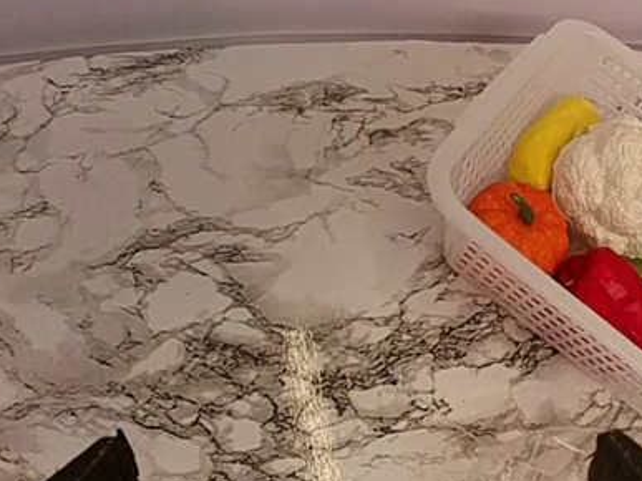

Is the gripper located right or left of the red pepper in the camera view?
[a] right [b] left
b
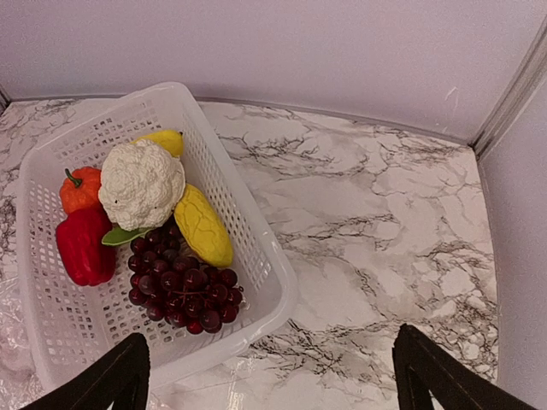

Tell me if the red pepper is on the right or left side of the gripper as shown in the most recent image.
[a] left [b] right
a
